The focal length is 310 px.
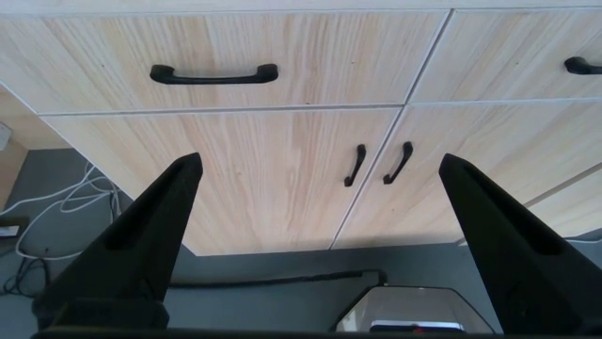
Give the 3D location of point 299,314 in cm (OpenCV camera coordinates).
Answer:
(-1.5, 44.2, 97.5)

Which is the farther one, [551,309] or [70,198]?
[70,198]

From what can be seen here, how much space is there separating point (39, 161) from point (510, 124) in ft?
4.678

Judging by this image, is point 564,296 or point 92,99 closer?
point 564,296

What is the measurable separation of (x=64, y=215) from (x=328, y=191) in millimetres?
975

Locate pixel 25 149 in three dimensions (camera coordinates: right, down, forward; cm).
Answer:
(-100.8, -8.5, 112.5)

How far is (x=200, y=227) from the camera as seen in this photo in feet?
2.439

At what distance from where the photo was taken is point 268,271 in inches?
40.32

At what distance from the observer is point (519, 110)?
0.430 m

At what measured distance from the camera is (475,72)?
1.166ft

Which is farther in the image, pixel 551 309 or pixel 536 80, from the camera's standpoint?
pixel 536 80

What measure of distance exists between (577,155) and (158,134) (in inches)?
27.49

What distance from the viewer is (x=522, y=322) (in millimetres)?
86

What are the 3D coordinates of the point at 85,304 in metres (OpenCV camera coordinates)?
(-0.047, 0.028, 0.066)

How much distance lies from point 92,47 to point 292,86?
19.5 cm

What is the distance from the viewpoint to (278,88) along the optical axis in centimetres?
35.3

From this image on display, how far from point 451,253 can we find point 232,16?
3.592 ft

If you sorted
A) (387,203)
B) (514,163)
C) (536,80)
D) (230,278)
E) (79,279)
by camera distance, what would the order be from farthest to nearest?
(230,278)
(387,203)
(514,163)
(536,80)
(79,279)

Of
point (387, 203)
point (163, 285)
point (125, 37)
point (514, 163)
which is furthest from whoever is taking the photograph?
point (387, 203)

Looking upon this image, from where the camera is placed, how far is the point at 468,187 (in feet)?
0.368

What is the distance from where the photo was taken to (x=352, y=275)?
1.037m

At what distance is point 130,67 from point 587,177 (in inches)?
32.53

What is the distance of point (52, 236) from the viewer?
102.7cm
